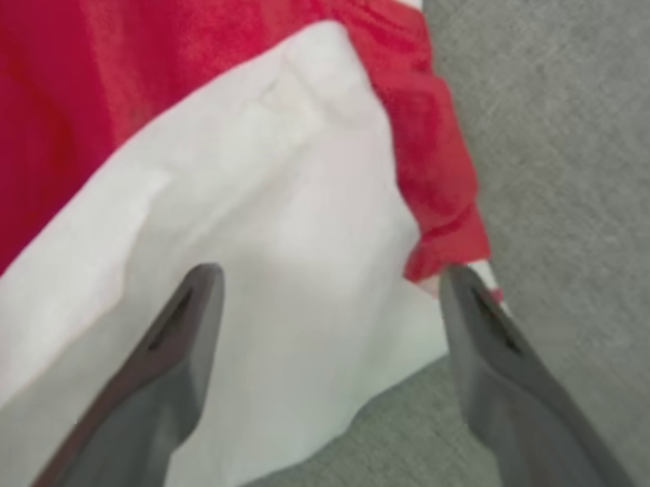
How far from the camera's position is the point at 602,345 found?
15.0cm

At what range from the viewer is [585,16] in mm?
147

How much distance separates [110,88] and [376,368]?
0.09 metres

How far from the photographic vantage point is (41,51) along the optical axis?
129mm

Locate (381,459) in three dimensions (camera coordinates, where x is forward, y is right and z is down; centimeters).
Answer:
(14.8, 1.5, 5.9)

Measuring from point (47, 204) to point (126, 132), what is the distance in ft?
0.09

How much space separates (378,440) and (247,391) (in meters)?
0.04

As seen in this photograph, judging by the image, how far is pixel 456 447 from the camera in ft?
0.49

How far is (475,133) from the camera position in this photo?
0.14m

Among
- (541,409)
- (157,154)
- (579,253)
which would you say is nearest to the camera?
(541,409)

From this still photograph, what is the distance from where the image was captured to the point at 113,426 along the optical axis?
72 millimetres

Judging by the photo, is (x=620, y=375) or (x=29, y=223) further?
(x=620, y=375)

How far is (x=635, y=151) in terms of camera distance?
14.9 centimetres

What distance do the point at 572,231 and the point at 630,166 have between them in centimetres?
2.4

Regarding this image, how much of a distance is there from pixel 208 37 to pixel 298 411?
9.3cm

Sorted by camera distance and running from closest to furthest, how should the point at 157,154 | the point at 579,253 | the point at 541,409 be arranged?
the point at 541,409, the point at 157,154, the point at 579,253

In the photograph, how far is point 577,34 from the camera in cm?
14.7

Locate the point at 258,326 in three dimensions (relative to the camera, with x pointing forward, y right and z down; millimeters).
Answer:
(122, -15, 19)

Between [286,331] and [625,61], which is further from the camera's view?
[625,61]

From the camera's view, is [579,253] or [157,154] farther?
[579,253]

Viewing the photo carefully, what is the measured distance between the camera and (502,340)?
0.280ft

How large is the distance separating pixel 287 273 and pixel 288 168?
0.02 metres

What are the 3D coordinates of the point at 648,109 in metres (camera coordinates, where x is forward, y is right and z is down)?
(0.149, 0.089, -0.037)
